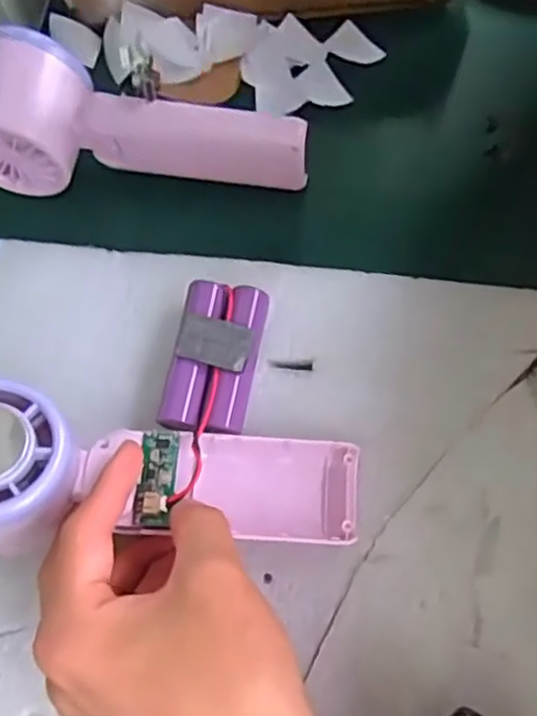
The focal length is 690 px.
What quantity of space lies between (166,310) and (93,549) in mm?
132

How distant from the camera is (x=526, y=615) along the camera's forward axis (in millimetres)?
255

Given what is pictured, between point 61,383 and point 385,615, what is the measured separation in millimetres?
174

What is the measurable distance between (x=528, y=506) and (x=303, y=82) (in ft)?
0.815

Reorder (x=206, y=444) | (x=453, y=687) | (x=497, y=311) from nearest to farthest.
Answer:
1. (x=453, y=687)
2. (x=206, y=444)
3. (x=497, y=311)

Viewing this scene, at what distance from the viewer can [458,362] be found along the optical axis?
12.16 inches

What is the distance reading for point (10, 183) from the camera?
1.216 feet

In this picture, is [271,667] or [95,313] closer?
[271,667]

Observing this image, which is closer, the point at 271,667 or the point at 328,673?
the point at 271,667

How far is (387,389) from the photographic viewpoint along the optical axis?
305 mm

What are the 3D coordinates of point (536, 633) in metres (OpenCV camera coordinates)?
(0.105, 0.108, 0.252)

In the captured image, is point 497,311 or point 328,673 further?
point 497,311

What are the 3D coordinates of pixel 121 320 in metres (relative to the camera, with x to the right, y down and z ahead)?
(-0.067, -0.015, 0.330)

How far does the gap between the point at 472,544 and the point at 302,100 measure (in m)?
0.247

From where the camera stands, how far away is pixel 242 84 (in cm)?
38.8

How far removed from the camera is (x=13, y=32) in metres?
0.342

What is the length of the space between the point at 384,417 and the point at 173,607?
0.132 m

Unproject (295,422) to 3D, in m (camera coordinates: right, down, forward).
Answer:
(0.013, 0.030, 0.302)

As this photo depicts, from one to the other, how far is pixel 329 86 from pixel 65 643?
1.001 ft

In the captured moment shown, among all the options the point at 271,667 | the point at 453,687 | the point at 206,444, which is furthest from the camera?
the point at 206,444

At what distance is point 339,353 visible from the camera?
316 millimetres

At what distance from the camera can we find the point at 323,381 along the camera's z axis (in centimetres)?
31.0

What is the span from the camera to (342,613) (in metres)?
0.264
